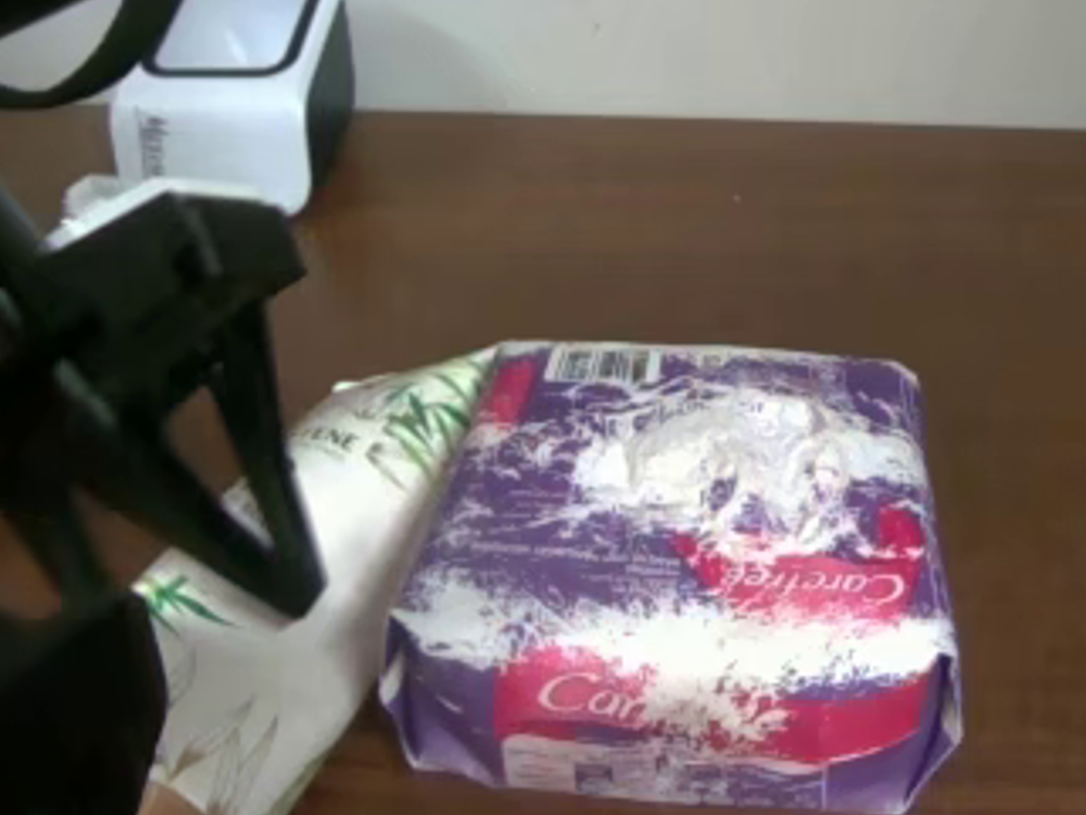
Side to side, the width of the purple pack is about 4.8in.
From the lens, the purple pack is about 9.5in away.
